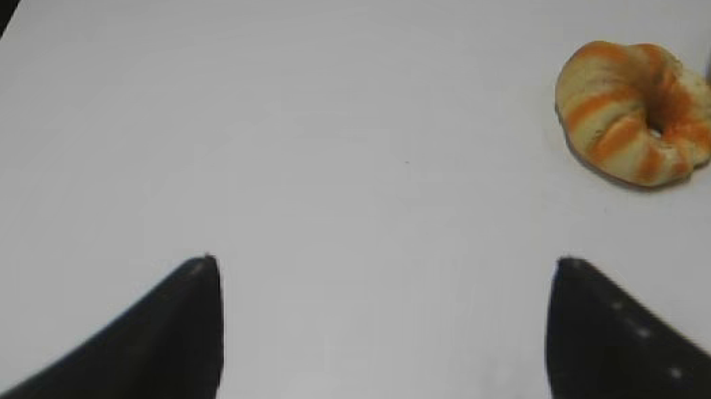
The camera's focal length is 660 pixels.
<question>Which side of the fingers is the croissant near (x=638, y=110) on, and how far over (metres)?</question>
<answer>0.166 metres to the right, approximately.</answer>
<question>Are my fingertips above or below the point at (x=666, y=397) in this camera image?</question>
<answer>In the camera image, the fingertips are above the point at (x=666, y=397).</answer>
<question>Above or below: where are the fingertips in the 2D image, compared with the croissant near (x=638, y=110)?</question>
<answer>The fingertips appear below the croissant near (x=638, y=110) in the 2D image.</answer>
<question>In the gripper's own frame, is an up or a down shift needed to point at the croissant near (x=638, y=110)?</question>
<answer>Shift down.</answer>
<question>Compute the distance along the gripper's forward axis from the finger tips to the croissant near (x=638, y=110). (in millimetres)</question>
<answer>Roughly 305 millimetres.</answer>
